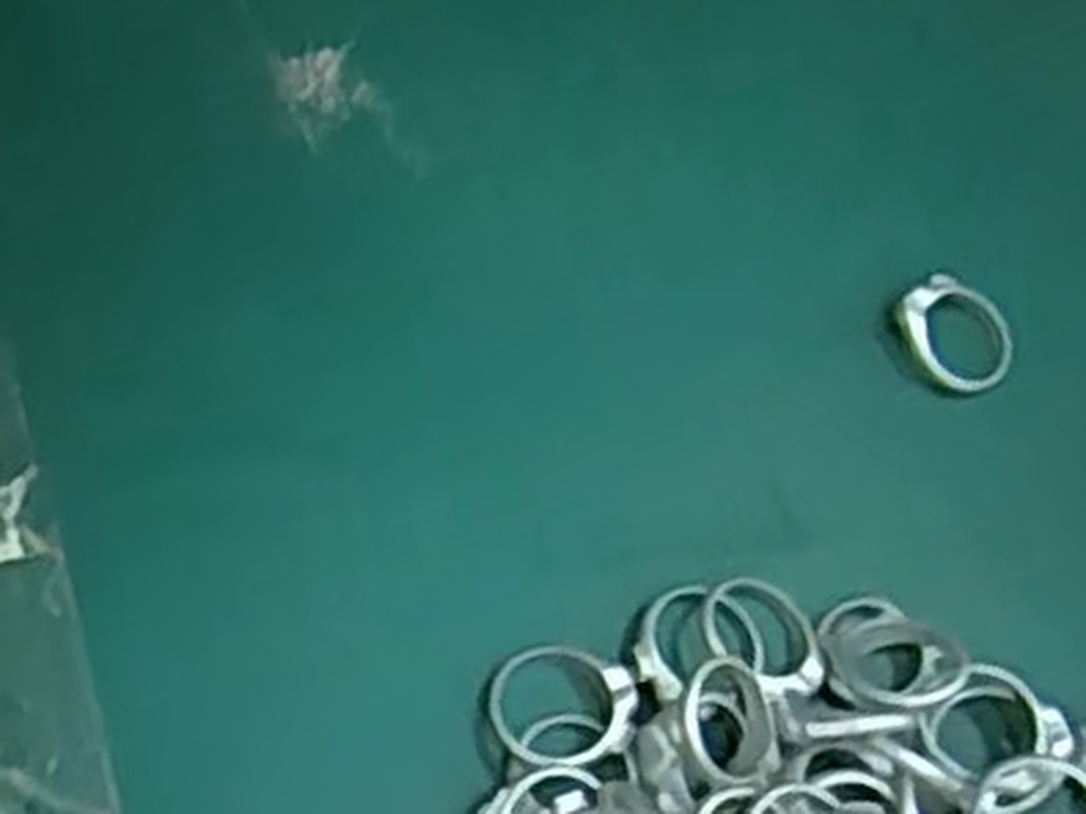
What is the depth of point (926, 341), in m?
0.293
